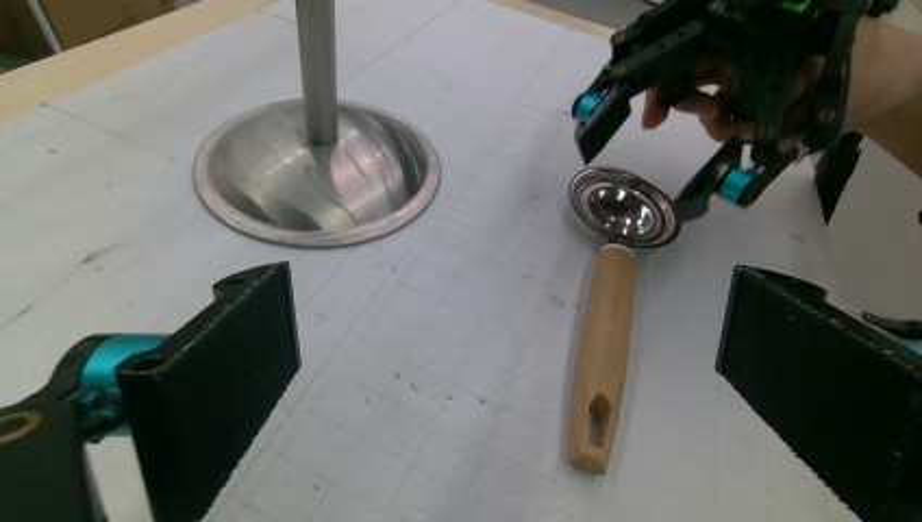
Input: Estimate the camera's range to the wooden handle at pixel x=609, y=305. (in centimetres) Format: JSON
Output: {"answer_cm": 23.3}
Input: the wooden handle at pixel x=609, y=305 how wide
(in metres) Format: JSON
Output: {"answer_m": 0.022}
